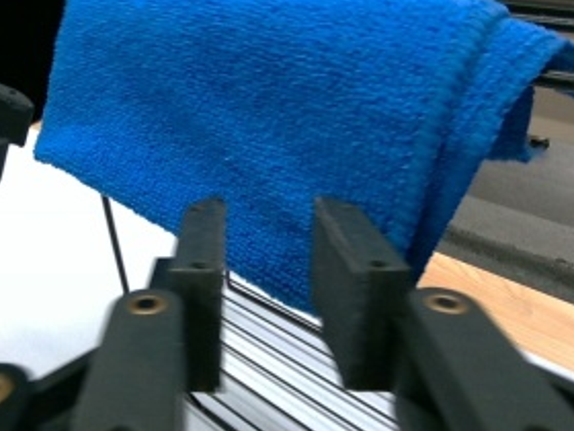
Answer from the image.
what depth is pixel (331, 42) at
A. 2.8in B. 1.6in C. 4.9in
C

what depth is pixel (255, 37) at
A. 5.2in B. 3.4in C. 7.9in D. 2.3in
A

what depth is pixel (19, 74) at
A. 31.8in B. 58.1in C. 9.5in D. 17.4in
B

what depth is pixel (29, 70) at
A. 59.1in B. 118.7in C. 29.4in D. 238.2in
A

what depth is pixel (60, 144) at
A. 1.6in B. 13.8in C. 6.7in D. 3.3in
C

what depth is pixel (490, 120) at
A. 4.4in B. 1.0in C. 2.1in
A

